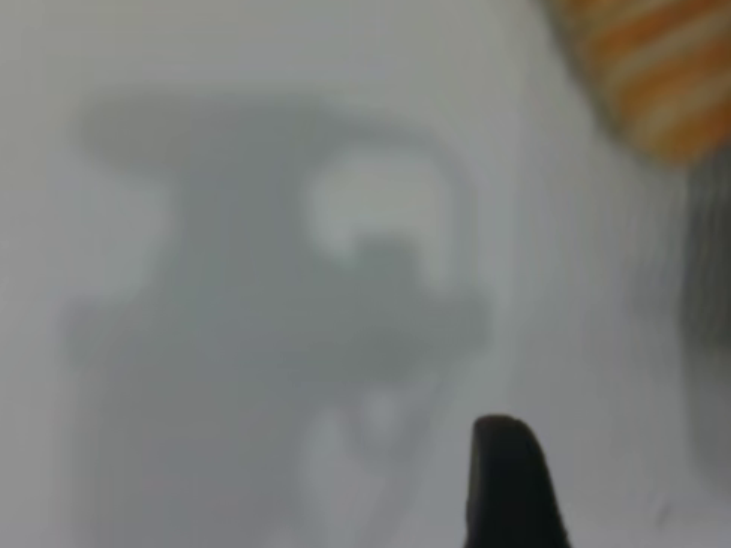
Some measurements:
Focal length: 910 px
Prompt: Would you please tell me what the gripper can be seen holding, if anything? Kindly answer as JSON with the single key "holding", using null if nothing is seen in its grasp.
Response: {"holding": null}

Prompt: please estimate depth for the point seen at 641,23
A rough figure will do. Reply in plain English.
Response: It's about 31 cm away.

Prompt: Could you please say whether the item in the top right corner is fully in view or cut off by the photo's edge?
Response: Cut off by the edge

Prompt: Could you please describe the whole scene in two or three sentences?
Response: This is a blurry close-up of a pale, whitish surface with a large, soft-edged grey shape on it, which may be a print or a shadow. Part of an orange item with paler stripes shows in the top right corner, with a darker grey area below it at the right edge. A dark fingertip, probably the gripper's, reaches in from the bottom.

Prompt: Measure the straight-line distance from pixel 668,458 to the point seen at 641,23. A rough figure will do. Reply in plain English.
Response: I get 17 cm.

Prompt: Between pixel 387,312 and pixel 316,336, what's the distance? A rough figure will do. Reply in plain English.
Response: They're about 3 cm apart.

